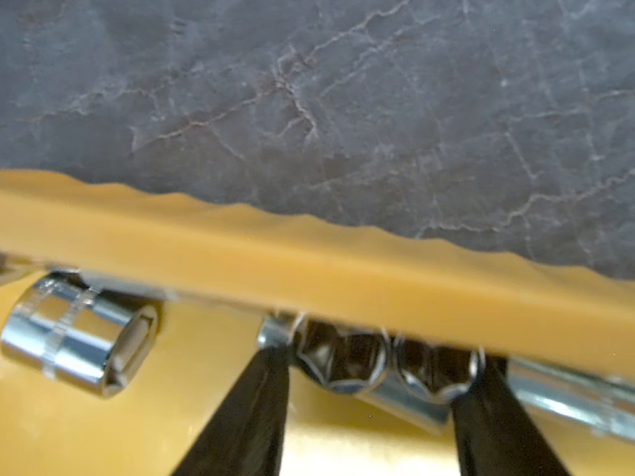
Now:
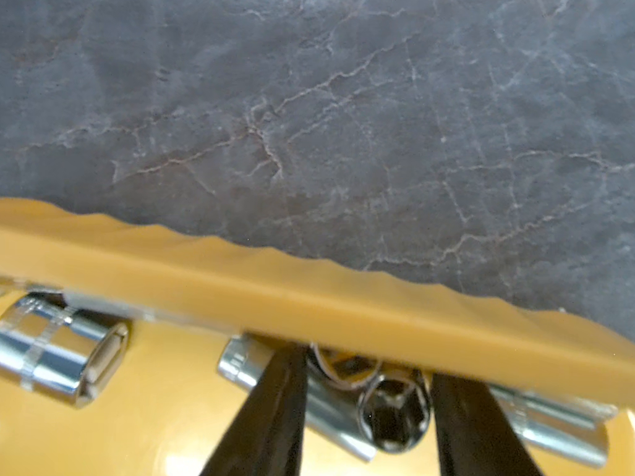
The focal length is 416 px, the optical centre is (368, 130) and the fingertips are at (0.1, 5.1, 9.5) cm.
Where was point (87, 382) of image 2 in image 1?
[114, 370]
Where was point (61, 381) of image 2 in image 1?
[84, 369]
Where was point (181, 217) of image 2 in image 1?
[207, 185]
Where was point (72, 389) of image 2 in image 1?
[96, 377]
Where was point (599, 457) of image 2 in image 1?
out of view
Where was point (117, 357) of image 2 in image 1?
[145, 342]
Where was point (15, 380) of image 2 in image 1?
[37, 367]
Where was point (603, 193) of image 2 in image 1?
out of view
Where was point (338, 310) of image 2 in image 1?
[389, 278]
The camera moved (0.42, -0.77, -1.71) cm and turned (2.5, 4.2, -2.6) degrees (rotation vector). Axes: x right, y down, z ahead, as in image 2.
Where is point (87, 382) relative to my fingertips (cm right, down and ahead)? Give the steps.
Same point in image 1: (114, 370)
Lens distortion: small
With the camera's turn undone = (114, 370) rotated by (-2.5, -4.2, 2.6) degrees = (50, 395)
Shift in x = 50 - 87 = -37 px
Pixels from centre = 50 - 368 = -318 px
Depth = (focal length × move right - pixels from centre × move ahead) / shift = (416 × 0.42 - (-318) × (-1.71)) / (-37) = (174.72 - 543.78) / (-37) = -369.06 / (-37) = 10.0 cm
Right of the camera ≈ -6.8 cm
Down from the camera ≈ 5.7 cm
Offset = (right, down, depth) - fingertips = (-6.8, 5.7, 10.0) - (0.1, 5.1, 9.5) = (-6.9, 0.6, 0.5) cm
Is that point where the fingertips would close? no
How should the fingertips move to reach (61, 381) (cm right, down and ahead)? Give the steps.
Same point in image 1: (84, 369)
Lens distortion: small
With the camera's turn undone = (84, 369) rotated by (-2.5, -4.2, 2.6) degrees = (16, 393)
Shift in x = 16 - 61 = -45 px
Pixels from centre = 16 - 368 = -352 px
Depth = (focal length × move right - pixels from centre × move ahead) / shift = (416 × 0.42 - (-352) × (-1.71)) / (-45) = (174.72 - 601.92) / (-45) = -427.2 / (-45) = 9.5 cm
Right of the camera ≈ -7.0 cm
Down from the camera ≈ 5.4 cm
Offset = (right, down, depth) - fingertips = (-7.0, 5.4, 9.5) - (0.1, 5.1, 9.5) = (-7.1, 0.3, 0.0) cm
Is that point where the fingertips would close? no
